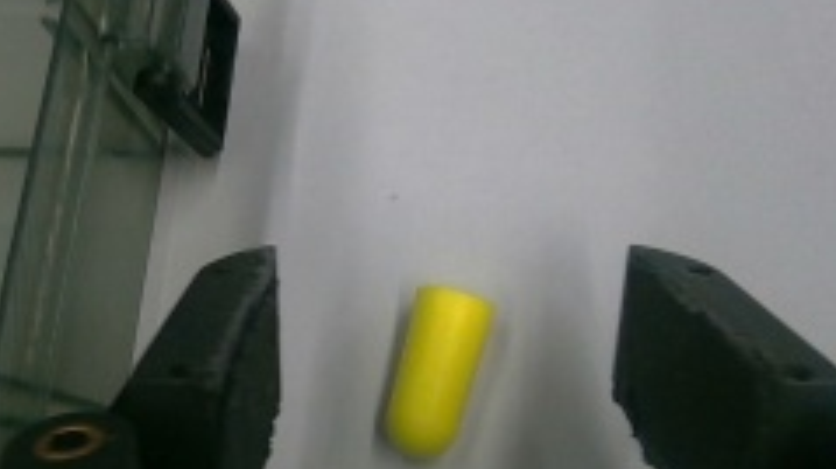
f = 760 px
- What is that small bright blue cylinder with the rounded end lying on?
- The small cylinder is yellow, not blue, and it lies on a pale, whitish surface.
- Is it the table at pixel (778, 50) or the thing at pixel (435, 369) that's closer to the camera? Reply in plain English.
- Between the thing at pixel (435, 369) and the table at pixel (778, 50), the nearer to the camera turns out to be the thing at pixel (435, 369).
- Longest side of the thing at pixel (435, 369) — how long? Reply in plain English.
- The true length of the thing at pixel (435, 369), not its pixel size, is 25 mm.
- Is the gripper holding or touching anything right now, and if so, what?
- Nothing
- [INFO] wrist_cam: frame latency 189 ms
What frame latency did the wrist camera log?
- The wrist camera logged a frame latency of 189 ms.
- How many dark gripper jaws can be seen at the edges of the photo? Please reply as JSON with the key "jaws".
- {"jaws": 2}
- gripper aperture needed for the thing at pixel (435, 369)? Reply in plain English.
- The width of the thing at pixel (435, 369) is 11 mm.
